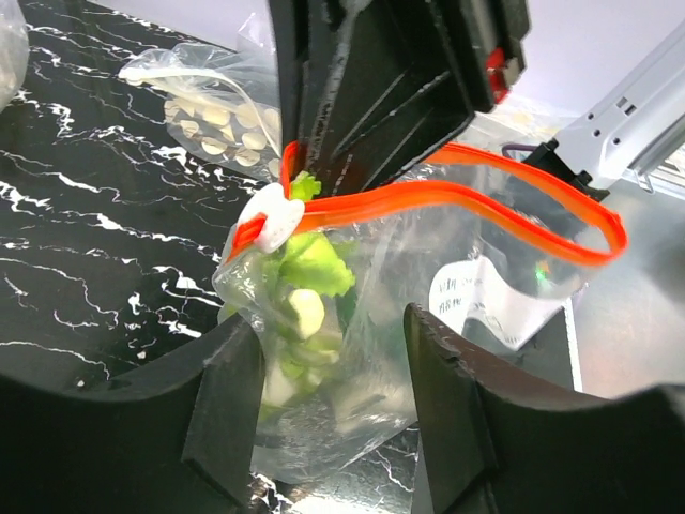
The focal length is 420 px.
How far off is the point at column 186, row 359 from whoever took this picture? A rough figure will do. ~9 cm.
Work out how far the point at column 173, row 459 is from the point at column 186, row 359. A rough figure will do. ~3 cm.
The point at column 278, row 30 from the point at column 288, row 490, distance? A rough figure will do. ~32 cm.
